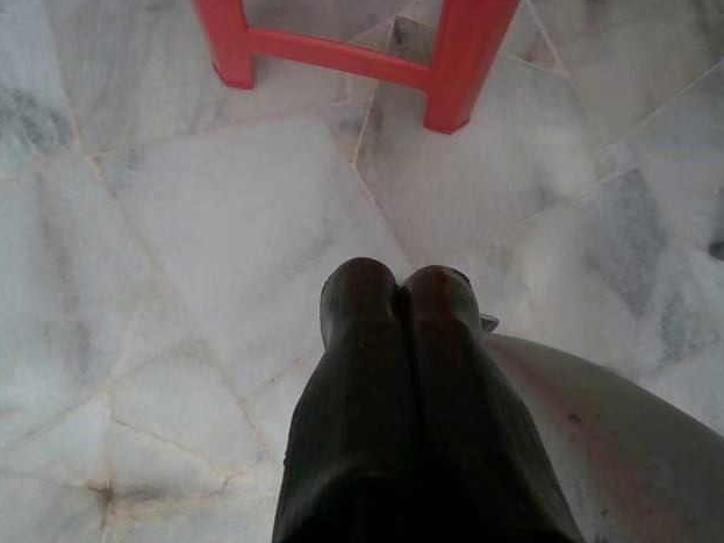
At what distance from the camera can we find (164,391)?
24.99 inches

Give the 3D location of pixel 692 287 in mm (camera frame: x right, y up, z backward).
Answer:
(462, -23, -654)

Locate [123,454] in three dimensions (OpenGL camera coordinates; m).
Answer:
(-0.325, -0.249, -0.635)

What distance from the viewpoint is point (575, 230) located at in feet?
2.130

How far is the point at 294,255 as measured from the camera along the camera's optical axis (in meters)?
0.638

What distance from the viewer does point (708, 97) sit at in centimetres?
64.8

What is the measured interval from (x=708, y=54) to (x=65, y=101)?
879mm

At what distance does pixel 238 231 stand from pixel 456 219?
0.296 metres

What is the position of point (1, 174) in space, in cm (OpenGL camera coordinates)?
(-48.4, 13.0, -62.7)

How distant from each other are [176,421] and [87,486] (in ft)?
0.495

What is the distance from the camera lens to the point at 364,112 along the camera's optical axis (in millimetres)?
637

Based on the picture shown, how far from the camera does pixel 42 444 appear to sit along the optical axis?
63.3cm

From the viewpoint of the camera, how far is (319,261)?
0.639 meters

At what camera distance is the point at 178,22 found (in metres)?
0.628

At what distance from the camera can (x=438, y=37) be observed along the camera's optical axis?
44.0 centimetres

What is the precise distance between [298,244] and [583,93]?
0.445m

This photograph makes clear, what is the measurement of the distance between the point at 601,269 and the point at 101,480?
746 mm

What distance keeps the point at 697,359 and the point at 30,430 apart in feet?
3.043
